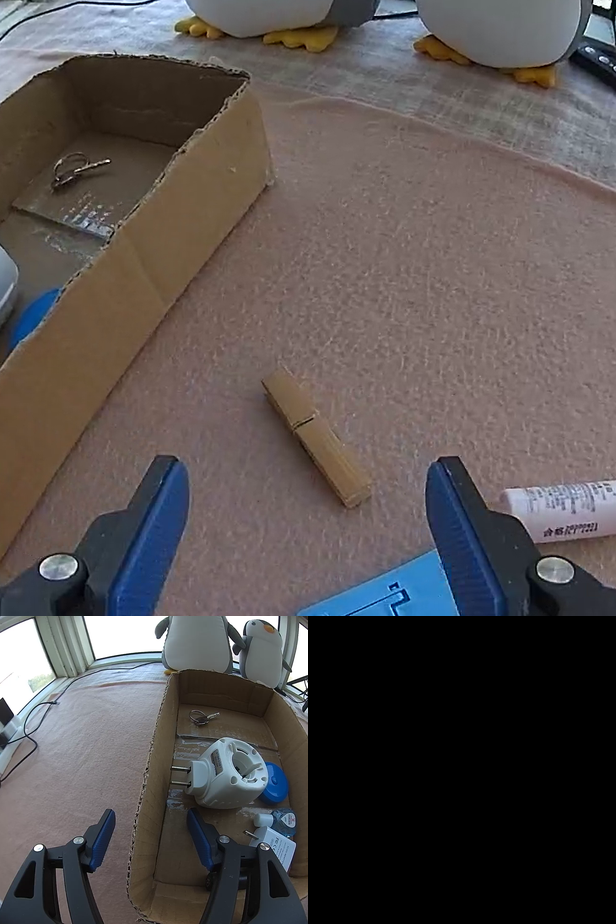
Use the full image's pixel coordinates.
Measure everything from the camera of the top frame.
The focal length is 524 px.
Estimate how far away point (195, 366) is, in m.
0.222
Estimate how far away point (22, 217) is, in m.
0.287
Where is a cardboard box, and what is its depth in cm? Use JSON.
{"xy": [135, 261], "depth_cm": 19.6}
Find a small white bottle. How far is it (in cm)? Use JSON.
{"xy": [590, 508], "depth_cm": 15.2}
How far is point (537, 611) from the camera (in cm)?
6.8
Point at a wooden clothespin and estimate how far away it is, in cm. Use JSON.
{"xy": [316, 449], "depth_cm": 18.5}
